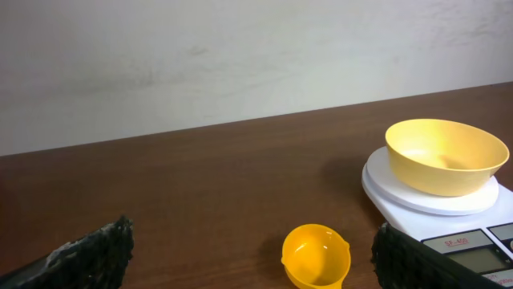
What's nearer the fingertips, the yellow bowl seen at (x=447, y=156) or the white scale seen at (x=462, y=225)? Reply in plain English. The white scale is nearer.
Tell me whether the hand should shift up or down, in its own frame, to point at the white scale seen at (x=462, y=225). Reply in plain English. In the end effector's frame, pointing straight at the white scale seen at (x=462, y=225) requires the gripper to move down.
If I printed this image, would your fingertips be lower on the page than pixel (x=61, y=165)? Yes.
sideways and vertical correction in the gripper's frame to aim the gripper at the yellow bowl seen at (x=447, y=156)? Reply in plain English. Move the gripper 25.1 cm to the right and 9.0 cm down.
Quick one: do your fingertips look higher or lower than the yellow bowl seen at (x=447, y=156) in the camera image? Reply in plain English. The fingertips are lower in the camera image.
